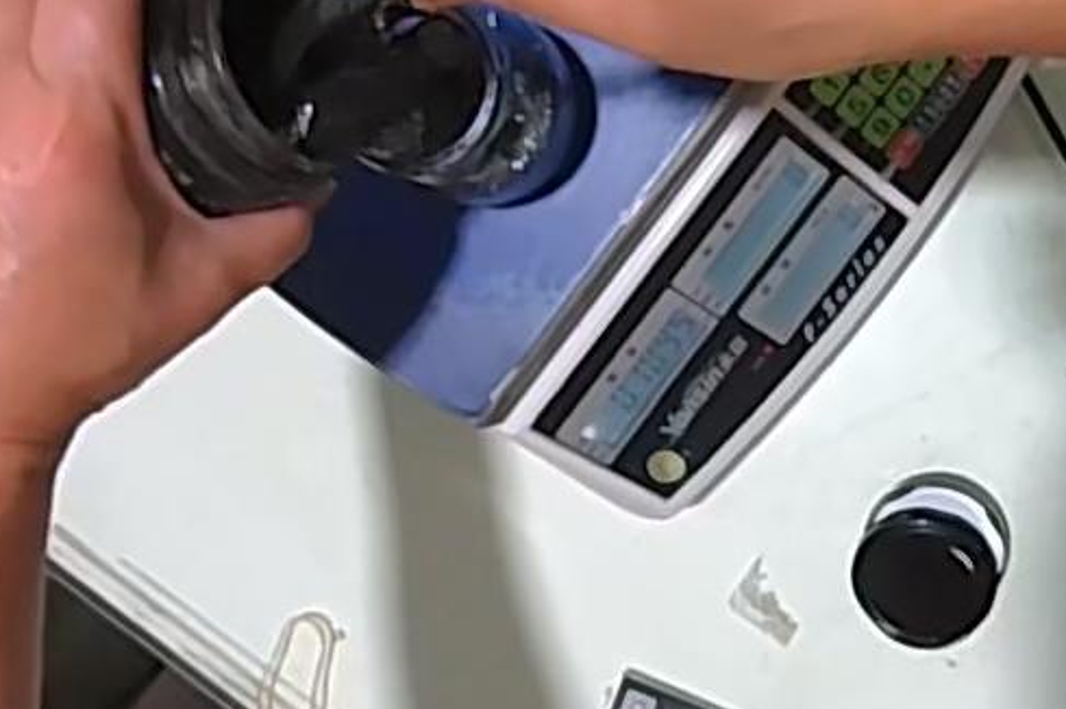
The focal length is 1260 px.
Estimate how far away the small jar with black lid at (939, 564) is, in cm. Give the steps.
Edge pixels: (930, 474), (930, 652)
Actual size: about 7.6 cm
Size in pixels = 652 - 474 = 178 px
Depth = focal length * actual size / size in pixels = 1260 * 7.6 / 178 = 53.8 cm
